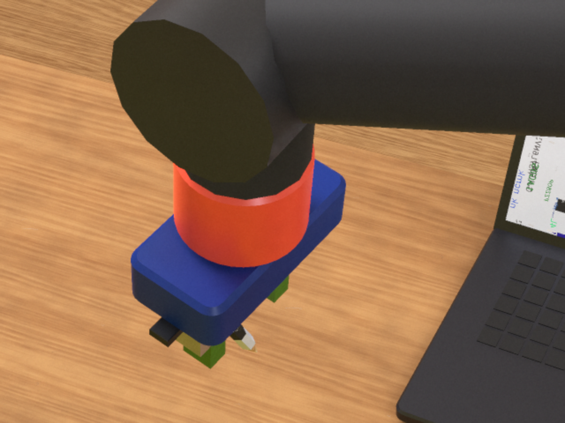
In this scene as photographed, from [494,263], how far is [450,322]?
0.08 metres

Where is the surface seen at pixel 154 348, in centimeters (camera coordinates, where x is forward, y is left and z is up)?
(124.4, 10.4, -11.2)

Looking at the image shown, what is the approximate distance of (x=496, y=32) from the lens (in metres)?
0.59

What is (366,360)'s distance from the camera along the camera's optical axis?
1.23m

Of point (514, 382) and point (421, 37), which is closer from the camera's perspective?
point (421, 37)

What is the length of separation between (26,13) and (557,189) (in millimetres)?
1785

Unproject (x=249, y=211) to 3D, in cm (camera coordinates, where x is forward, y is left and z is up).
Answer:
(73.8, 1.6, 0.0)

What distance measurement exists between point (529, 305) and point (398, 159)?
0.710 feet

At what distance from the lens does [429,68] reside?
1.986ft

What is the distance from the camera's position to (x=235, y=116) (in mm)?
659

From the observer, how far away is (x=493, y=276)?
4.178ft

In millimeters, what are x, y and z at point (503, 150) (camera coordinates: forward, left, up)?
(2564, -370, 103)

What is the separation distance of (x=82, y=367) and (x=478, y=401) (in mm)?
318

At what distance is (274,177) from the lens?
0.72 m

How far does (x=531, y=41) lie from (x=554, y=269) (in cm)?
71.9

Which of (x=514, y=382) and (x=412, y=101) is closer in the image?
(x=412, y=101)

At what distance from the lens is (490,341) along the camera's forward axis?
48.08 inches

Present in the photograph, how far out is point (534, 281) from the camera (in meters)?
1.27

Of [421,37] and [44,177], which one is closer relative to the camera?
[421,37]

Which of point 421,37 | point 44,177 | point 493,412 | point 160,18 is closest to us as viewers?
point 421,37

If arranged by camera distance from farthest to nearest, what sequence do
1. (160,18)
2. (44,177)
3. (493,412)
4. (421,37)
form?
(44,177) > (493,412) > (160,18) > (421,37)

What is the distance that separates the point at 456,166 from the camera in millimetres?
2540

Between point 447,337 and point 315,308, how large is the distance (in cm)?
11.5
